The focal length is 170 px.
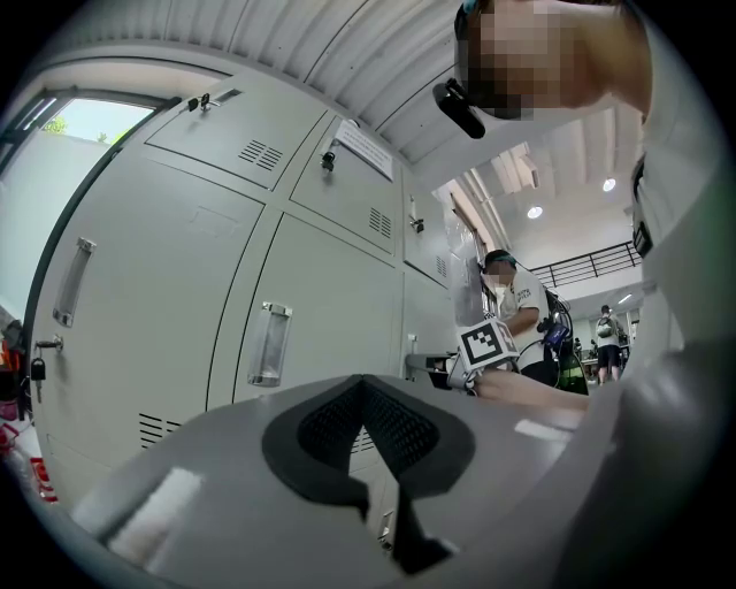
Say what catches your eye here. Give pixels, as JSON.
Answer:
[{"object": "lockers", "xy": [173, 287]}]

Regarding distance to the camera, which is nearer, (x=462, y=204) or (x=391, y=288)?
(x=391, y=288)

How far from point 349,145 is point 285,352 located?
0.522m

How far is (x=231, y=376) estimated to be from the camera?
16.8 centimetres

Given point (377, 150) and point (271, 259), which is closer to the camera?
point (271, 259)

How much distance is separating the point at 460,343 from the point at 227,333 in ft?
1.087

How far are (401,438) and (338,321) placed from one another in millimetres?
221

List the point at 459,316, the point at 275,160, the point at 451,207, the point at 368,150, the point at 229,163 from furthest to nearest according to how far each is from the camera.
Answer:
the point at 451,207 > the point at 459,316 > the point at 368,150 > the point at 275,160 > the point at 229,163

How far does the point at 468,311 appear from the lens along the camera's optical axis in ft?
2.394

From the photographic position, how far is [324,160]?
0.312 m

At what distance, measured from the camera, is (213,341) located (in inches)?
6.47

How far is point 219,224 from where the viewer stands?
7.43 inches

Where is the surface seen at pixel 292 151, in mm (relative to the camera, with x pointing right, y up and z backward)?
(-148, 287, -285)

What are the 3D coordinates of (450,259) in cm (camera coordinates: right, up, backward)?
(33.8, 12.6, -64.4)

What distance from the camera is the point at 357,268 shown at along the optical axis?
329mm

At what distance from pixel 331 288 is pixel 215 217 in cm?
20.4

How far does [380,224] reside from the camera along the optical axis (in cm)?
40.4

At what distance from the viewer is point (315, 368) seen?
0.782 ft
